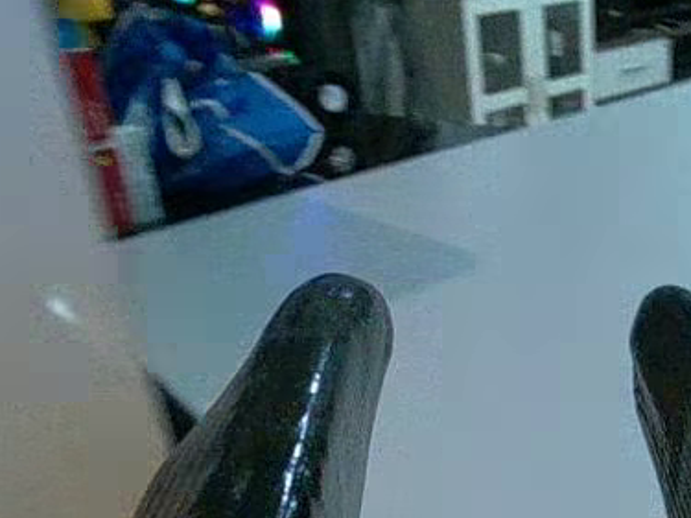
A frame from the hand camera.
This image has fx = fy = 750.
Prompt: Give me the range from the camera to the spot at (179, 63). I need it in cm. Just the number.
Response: 99.6

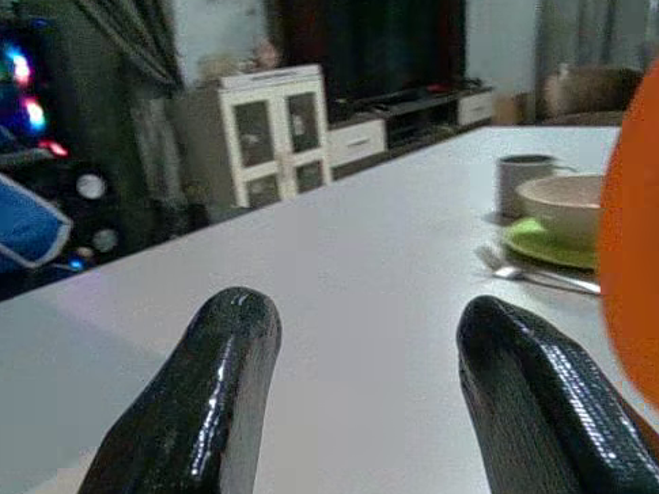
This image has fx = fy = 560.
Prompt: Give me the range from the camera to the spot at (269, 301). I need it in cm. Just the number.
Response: 9.8

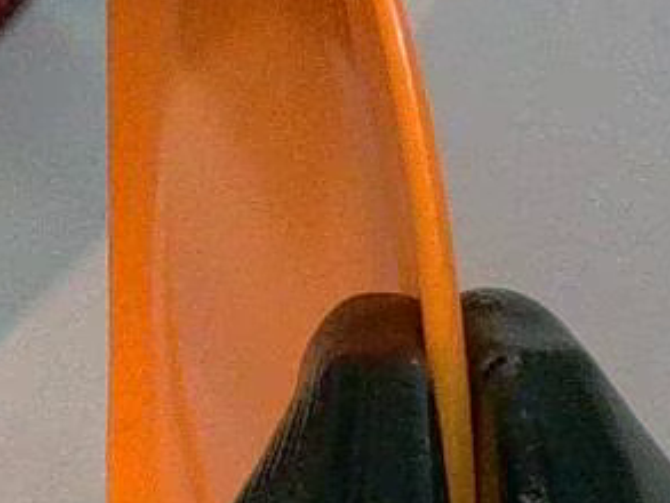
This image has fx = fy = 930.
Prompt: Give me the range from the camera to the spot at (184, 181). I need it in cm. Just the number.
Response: 21.9

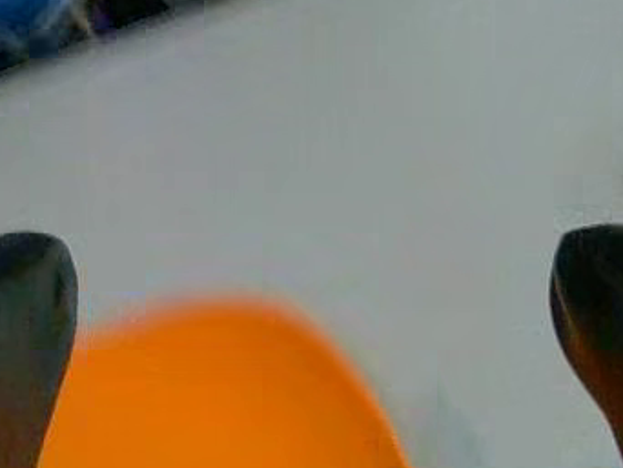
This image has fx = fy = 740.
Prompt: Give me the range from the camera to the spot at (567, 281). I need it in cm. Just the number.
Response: 10.0

